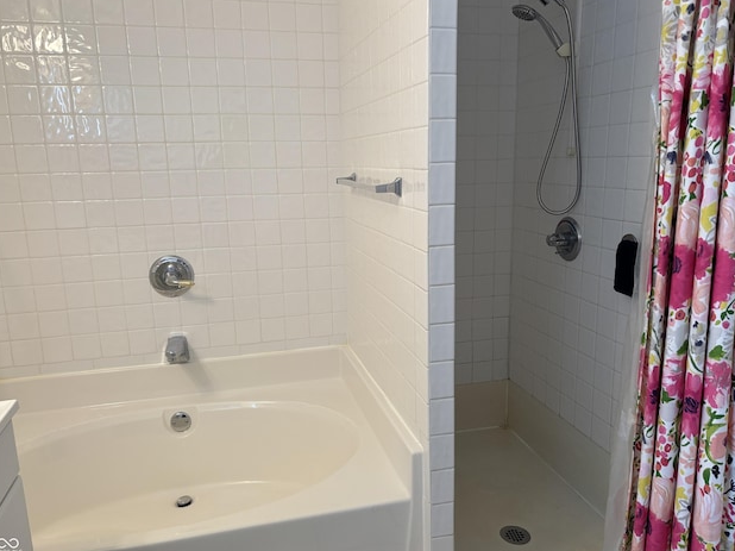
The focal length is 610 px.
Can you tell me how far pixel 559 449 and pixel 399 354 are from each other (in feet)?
3.77

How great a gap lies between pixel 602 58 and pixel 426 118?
3.43ft

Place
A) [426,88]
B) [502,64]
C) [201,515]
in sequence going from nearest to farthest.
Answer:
1. [426,88]
2. [201,515]
3. [502,64]

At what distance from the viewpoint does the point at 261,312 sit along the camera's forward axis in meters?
2.28

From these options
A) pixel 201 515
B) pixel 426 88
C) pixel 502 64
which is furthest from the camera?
pixel 502 64

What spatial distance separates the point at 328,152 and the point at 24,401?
4.54 feet

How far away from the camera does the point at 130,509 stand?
6.79 ft

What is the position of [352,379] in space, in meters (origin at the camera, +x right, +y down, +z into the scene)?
(-0.05, 0.38, 2.21)

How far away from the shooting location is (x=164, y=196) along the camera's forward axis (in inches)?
83.4

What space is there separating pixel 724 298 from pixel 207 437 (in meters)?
1.68

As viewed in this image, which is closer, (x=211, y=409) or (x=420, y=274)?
(x=420, y=274)

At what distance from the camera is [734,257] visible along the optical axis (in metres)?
1.35

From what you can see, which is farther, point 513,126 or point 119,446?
point 513,126

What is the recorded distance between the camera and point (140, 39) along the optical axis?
6.57 feet

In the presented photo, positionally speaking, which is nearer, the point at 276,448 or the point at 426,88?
the point at 426,88

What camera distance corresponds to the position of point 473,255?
2.73 meters

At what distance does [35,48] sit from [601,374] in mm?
2194

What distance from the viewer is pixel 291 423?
85.8 inches

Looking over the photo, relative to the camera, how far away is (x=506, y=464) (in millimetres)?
2582

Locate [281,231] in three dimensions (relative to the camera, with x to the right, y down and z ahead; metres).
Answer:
(-0.32, -0.16, 2.24)

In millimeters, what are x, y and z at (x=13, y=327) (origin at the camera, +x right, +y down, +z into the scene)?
(-1216, 180, 2093)

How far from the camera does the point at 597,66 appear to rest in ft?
6.85

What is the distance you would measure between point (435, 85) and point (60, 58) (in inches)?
52.5
